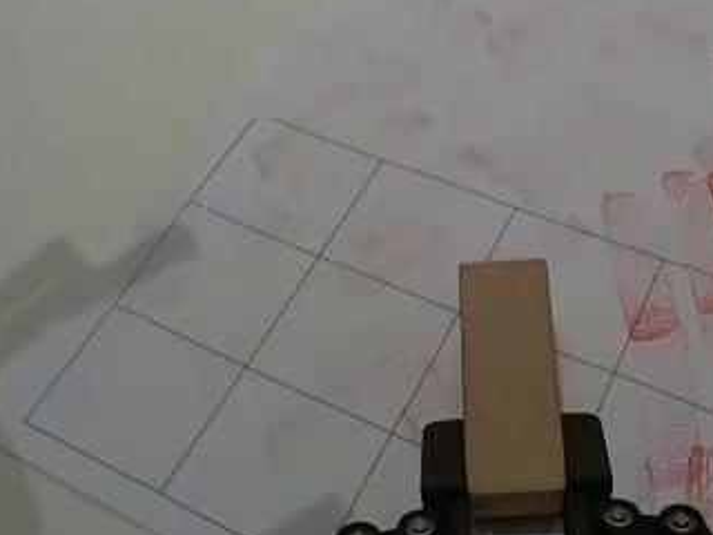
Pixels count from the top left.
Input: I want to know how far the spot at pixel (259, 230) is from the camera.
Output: 237 mm
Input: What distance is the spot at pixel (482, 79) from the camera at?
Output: 240 mm
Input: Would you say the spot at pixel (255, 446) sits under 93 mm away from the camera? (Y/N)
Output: N
